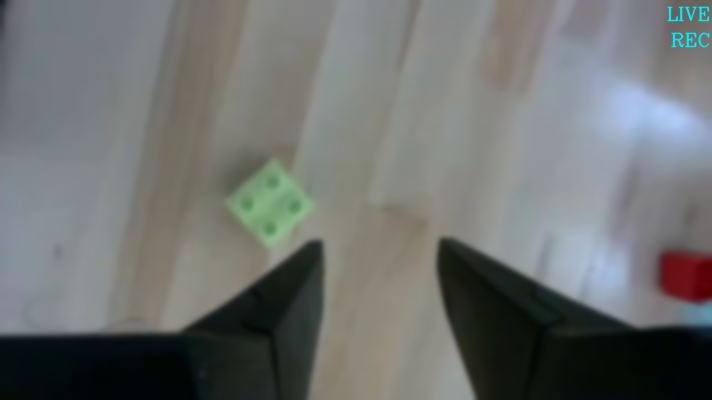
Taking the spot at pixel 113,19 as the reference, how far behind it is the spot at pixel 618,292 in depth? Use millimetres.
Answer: 96 mm
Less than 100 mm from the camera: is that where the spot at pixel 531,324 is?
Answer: yes
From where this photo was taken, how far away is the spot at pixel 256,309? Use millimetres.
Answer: 65 mm
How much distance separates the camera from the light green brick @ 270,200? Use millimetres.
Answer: 179 mm
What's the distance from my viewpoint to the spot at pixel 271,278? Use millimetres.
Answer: 79 mm
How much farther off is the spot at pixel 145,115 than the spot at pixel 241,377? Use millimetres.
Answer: 134 mm
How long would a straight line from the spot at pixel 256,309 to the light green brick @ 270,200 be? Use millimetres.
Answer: 118 mm
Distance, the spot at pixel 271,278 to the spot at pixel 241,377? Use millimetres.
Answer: 34 mm
